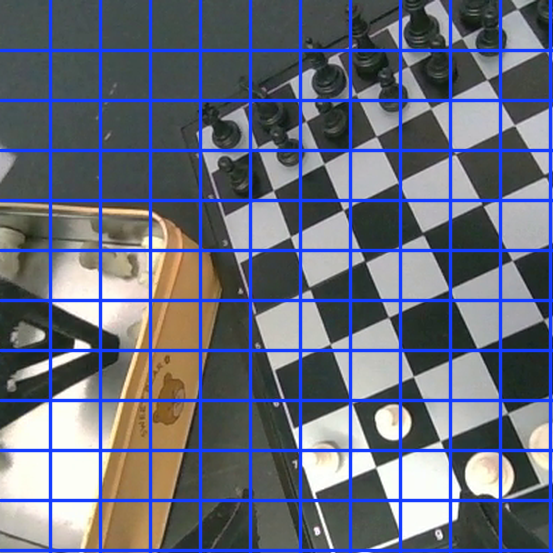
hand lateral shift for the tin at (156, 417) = 0.098m left
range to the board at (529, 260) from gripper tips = 0.191m
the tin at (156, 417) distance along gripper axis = 0.156m
